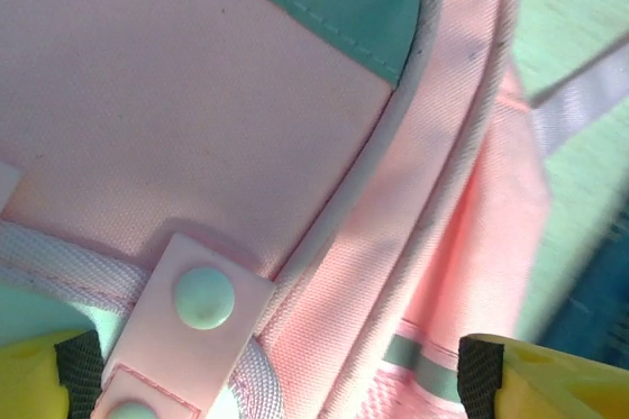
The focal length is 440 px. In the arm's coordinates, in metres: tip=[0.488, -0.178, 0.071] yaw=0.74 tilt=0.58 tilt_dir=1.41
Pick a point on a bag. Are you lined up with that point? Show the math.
Bag: at (243, 174)
Where the gripper would land: (255, 335)
Error right in the image ≈ 0.000 m
Error up in the image ≈ 0.038 m
Image right, in the arm's axes = (cos(yaw), sin(yaw)) = (cos(0.74), sin(0.74)) = (0.738, 0.674)
Image up, in the arm's axes = (-sin(yaw), cos(yaw)) = (-0.674, 0.738)
Move = error right · image right + error up · image up = 0.000 · (0.738, 0.674) + 0.038 · (-0.674, 0.738) = (-0.026, 0.028) m
New position = tip + move = (0.488, -0.178) + (-0.026, 0.028) = (0.462, -0.150) m
Length of the move = √((-0.026)² + 0.028²) = 0.038 m
Lined up (within 0.02 m)? 0.038 ≥ 0.02, so no
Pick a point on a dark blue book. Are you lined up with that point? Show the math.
Dark blue book: at (588, 328)
Where the gripper would land: (255, 335)
Error right in the image ≈ 0.208 m
Error up in the image ≈ -0.054 m
Image right, in the arm's axes = (cos(yaw), sin(yaw)) = (cos(0.74), sin(0.74)) = (0.738, 0.674)
Image up, in the arm's axes = (-sin(yaw), cos(yaw)) = (-0.674, 0.738)
Move = error right · image right + error up · image up = 0.208 · (0.738, 0.674) + (-0.054) · (-0.674, 0.738) = (0.190, 0.100) m
New position = tip + move = (0.488, -0.178) + (0.190, 0.100) = (0.678, -0.078) m
Length of the move = √(0.190² + 0.100²) = 0.215 m
Lined up (within 0.02 m)? 0.215 ≥ 0.02, so no
